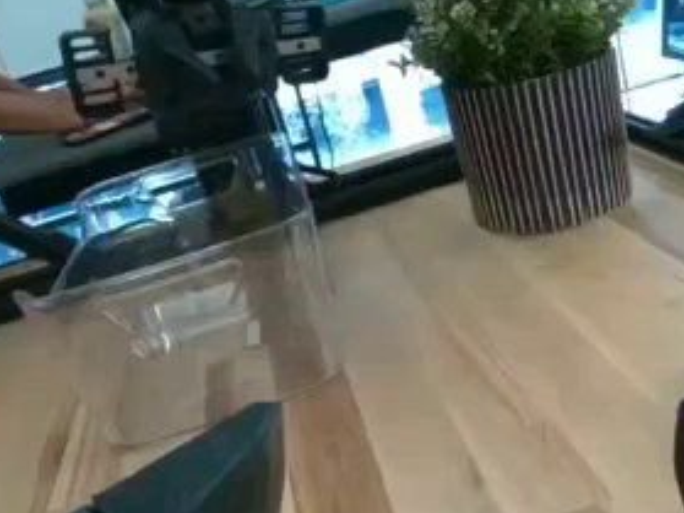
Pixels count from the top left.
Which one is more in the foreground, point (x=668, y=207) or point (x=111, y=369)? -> point (x=111, y=369)
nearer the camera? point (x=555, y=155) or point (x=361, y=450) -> point (x=361, y=450)
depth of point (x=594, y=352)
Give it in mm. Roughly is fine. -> 424 mm
